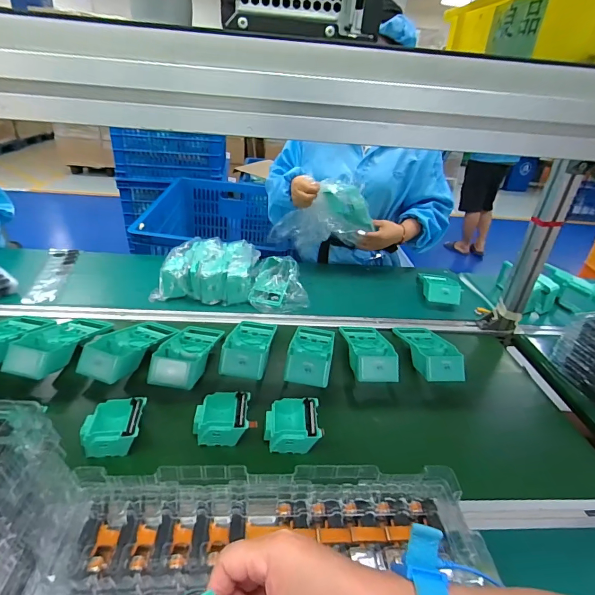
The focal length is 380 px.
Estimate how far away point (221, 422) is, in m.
0.55
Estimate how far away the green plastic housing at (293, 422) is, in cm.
57.4
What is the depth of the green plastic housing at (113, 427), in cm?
54.9
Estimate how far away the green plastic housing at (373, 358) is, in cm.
76.0
